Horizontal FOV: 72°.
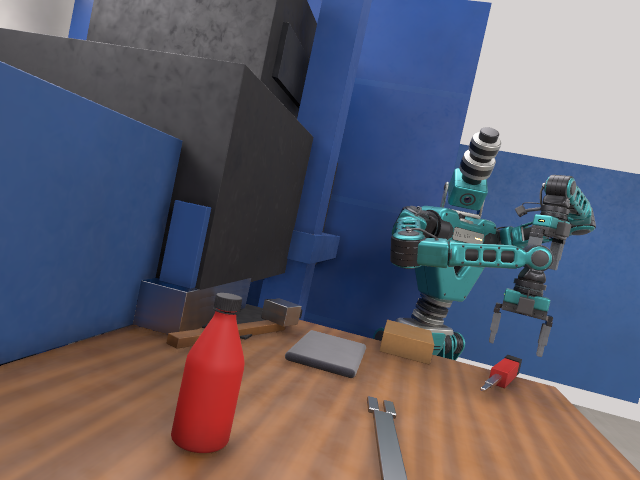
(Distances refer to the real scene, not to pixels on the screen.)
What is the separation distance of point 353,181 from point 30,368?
1551mm

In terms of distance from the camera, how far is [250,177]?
1021mm

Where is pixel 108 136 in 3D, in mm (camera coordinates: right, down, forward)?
(-328, -161, 688)

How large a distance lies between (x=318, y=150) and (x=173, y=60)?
2.152 feet

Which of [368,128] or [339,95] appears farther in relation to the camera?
[368,128]

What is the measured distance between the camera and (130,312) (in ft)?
2.783

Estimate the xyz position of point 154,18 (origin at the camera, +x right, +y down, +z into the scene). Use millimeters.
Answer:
(-504, -675, 1349)

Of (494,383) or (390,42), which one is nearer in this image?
(494,383)

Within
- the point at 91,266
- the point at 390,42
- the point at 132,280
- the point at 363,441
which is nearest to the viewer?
the point at 363,441

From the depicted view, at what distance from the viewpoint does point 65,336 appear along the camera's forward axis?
2.269ft

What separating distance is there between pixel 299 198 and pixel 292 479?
1084 mm

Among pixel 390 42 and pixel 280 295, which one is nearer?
pixel 280 295

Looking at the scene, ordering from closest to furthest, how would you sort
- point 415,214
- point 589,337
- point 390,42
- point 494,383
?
1. point 494,383
2. point 415,214
3. point 390,42
4. point 589,337

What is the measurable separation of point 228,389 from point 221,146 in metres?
0.535

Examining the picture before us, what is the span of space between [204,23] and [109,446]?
1219 millimetres

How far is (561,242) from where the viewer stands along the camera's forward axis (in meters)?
1.209

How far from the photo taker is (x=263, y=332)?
992 millimetres

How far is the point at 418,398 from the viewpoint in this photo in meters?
0.796

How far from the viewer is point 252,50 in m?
1.287

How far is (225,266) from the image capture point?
992 millimetres

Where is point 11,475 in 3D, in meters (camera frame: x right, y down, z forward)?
(-0.271, 0.207, 0.388)

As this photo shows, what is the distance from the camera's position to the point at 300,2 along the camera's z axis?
1460mm

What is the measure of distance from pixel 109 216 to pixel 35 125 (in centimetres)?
20.2
